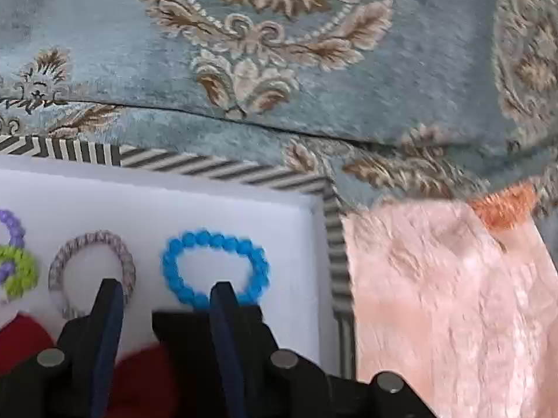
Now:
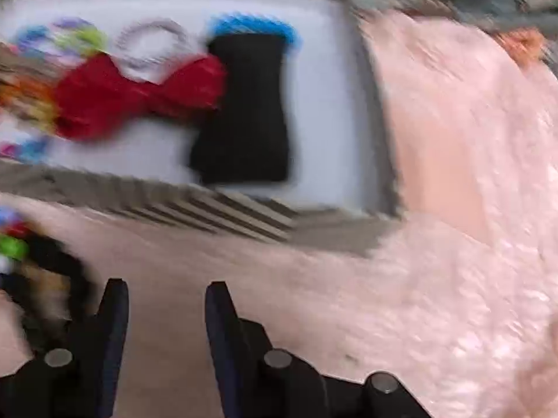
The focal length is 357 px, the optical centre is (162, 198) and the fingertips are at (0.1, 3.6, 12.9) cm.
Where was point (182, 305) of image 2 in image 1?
out of view
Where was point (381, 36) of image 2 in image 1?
[364, 242]
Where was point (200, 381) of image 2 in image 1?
out of view
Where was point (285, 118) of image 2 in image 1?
out of view
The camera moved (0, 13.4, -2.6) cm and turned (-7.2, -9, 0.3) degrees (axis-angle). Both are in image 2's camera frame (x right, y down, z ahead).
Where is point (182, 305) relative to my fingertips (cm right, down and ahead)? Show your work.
Same point in image 1: out of view, so can't triangulate
Depth ~ 13.5 cm
Right of the camera ~ 0.8 cm
Down from the camera ~ 4.2 cm
Offset = (right, down, depth) - fingertips = (0.8, 4.2, 13.5) - (0.1, 3.6, 12.9) = (0.7, 0.6, 0.6) cm
If I closed now, would that point be between the fingertips? yes
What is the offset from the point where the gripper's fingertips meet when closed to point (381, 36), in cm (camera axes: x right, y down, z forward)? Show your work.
Same point in image 1: (364, 242)
Lens distortion: too large to triangulate
Depth ~ 22.6 cm
Right of the camera ~ 17.7 cm
Down from the camera ~ -13.1 cm
Offset = (right, down, depth) - fingertips = (17.7, -13.1, 22.6) - (0.1, 3.6, 12.9) = (17.6, -16.7, 9.7) cm
If I closed now, would that point be between the fingertips? no
